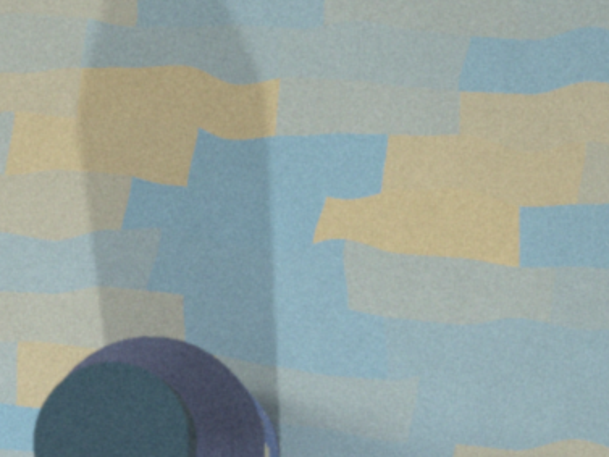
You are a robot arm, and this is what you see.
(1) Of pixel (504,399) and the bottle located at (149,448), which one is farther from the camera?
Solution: pixel (504,399)
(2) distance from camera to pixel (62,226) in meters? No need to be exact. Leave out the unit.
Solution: 0.35
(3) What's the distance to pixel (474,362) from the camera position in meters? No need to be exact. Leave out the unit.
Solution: 0.34
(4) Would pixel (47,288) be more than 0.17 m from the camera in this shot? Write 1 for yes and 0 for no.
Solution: 1
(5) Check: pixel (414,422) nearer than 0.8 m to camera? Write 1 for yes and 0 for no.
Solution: 1
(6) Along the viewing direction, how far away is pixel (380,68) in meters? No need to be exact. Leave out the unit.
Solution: 0.36
